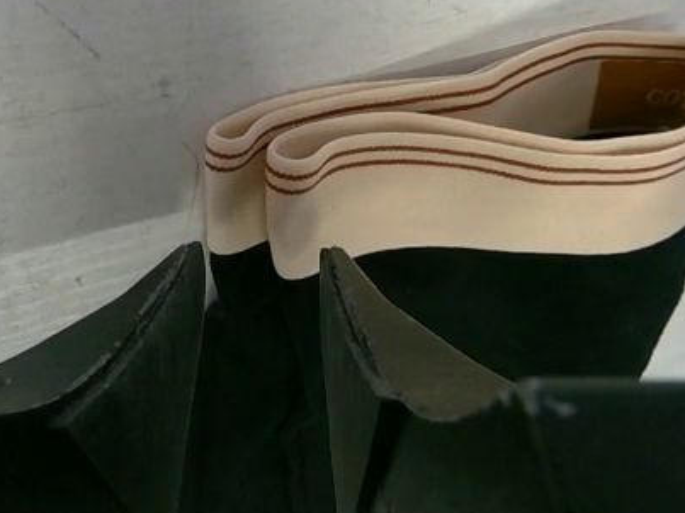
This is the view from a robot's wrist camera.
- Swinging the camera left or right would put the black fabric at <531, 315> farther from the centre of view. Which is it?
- left
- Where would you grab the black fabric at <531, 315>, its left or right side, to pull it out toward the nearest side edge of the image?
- right
